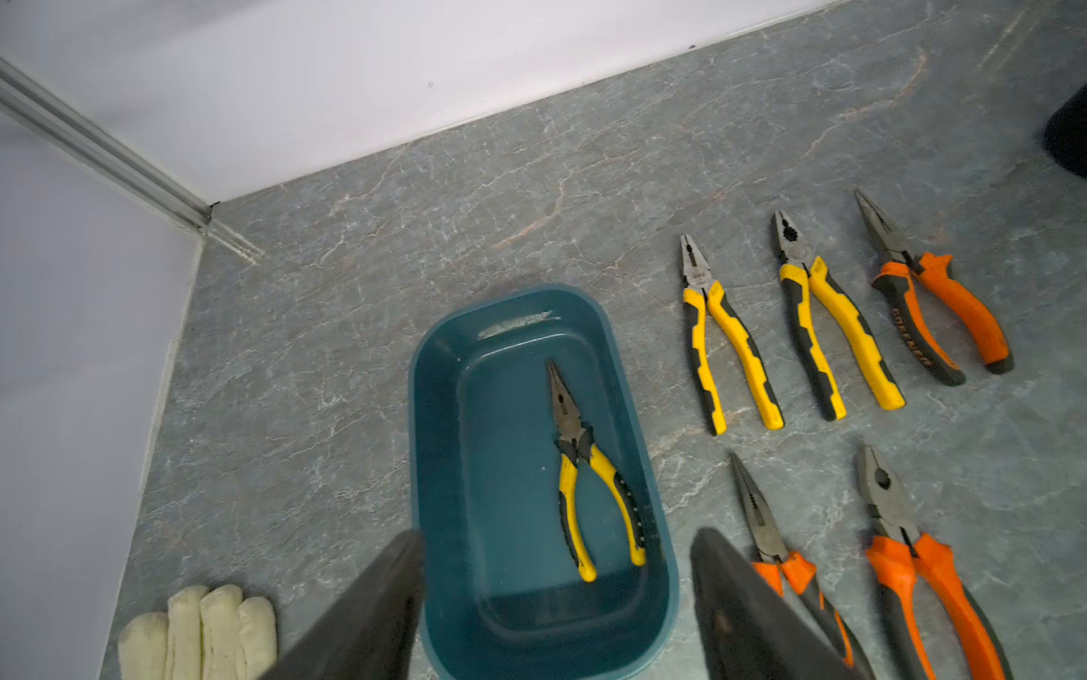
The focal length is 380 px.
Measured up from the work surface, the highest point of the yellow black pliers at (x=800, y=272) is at 1.8 cm.
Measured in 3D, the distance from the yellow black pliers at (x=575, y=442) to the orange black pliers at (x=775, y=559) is 15.7 cm.
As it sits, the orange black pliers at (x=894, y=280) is 2.1 cm tall.
